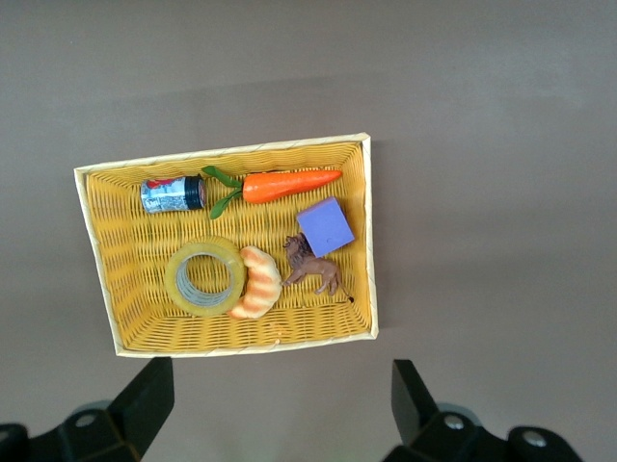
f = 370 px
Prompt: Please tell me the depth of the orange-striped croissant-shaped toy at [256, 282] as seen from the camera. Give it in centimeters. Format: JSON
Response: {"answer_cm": 55.0}

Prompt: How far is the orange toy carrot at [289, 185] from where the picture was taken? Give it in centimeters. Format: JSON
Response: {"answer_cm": 52.5}

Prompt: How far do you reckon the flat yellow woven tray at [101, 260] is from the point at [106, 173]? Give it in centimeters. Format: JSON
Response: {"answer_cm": 12.1}

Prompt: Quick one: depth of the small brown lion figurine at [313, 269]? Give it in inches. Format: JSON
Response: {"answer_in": 21.6}

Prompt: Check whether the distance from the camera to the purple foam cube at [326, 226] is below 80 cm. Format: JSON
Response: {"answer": true}

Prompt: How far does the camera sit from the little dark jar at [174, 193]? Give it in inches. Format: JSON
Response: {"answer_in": 19.9}

